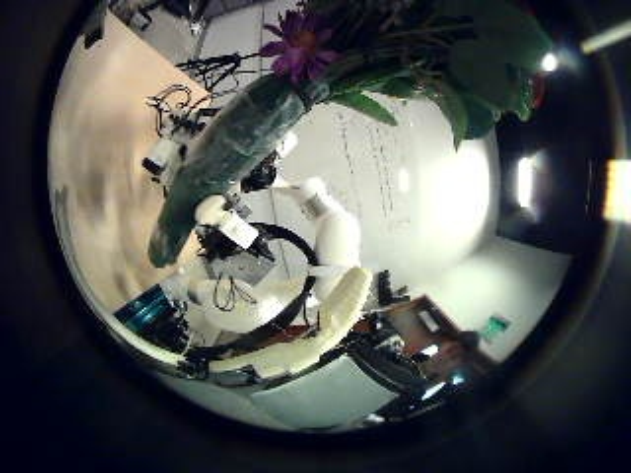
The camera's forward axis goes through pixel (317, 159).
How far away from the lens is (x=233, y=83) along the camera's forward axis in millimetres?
1149

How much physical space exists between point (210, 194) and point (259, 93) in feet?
0.223

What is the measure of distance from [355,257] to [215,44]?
2093 mm

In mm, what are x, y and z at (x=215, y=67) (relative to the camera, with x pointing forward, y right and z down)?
(746, -661, -598)

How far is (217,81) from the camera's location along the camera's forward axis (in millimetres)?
802

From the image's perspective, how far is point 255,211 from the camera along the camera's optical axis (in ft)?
3.623

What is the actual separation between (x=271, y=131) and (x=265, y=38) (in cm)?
170.4

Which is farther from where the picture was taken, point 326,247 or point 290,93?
point 326,247

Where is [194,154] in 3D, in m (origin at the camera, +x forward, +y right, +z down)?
(0.075, -0.076, -0.003)

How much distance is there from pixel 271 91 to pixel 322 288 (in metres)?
0.300

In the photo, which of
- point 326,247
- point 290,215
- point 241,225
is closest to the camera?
point 241,225

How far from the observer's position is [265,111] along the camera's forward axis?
68mm

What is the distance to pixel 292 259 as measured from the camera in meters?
1.103

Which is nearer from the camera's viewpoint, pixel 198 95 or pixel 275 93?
pixel 275 93

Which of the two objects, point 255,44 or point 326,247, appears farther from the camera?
point 255,44

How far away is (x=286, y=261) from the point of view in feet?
3.608

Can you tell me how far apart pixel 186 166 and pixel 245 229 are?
0.067 meters

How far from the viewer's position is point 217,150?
0.071m

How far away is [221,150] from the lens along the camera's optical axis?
7.1 cm

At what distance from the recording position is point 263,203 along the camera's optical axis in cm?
111.4

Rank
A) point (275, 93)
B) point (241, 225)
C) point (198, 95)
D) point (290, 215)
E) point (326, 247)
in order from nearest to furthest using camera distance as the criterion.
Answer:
point (275, 93), point (241, 225), point (326, 247), point (198, 95), point (290, 215)

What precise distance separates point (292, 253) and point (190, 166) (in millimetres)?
1296

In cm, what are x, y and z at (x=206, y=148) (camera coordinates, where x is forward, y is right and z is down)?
(7.2, -6.3, -0.6)
